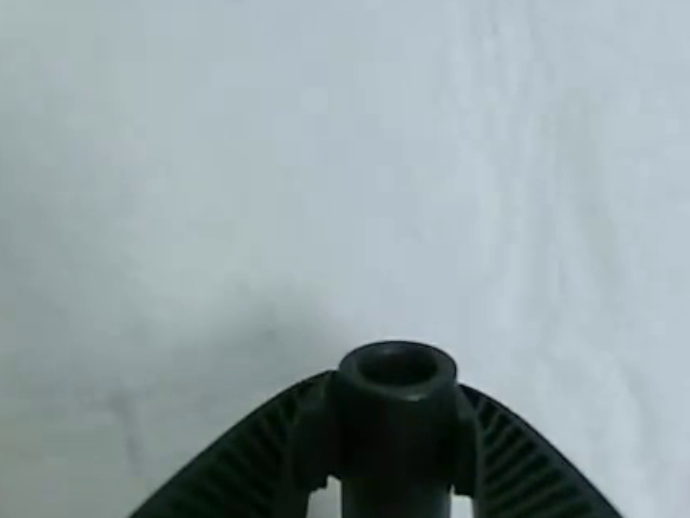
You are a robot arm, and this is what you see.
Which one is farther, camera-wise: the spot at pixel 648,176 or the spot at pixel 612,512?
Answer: the spot at pixel 648,176
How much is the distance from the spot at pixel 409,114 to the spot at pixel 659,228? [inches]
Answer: 2.5 inches
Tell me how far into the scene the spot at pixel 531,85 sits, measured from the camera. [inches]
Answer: 6.6 inches
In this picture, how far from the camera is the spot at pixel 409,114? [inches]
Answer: 6.7 inches
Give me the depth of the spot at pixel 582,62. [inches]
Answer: 6.6 inches
